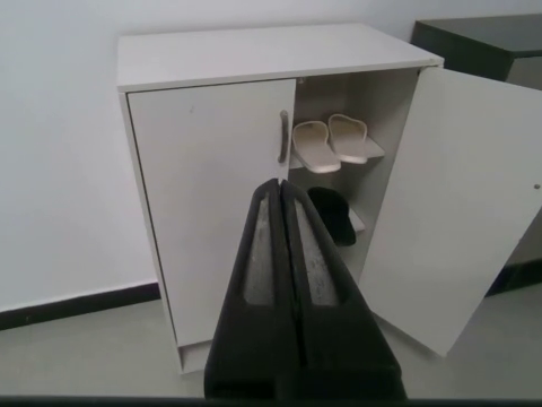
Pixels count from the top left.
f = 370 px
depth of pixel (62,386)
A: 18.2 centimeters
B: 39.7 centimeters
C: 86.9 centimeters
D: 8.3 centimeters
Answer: C: 86.9 centimeters
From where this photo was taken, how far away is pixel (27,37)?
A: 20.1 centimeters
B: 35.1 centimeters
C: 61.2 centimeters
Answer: C: 61.2 centimeters
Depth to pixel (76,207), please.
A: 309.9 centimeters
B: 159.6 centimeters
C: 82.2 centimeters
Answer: C: 82.2 centimeters
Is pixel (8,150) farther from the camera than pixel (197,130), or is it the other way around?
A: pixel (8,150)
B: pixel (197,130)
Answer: A: pixel (8,150)
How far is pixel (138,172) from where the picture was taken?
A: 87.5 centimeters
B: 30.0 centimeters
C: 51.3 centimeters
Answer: C: 51.3 centimeters
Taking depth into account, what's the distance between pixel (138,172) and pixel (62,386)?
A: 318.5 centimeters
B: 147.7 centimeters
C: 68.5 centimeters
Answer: C: 68.5 centimeters
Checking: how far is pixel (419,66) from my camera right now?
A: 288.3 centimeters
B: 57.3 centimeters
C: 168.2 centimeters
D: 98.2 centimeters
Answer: B: 57.3 centimeters
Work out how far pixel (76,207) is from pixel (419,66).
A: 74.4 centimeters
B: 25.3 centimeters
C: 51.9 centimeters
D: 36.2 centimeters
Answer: A: 74.4 centimeters
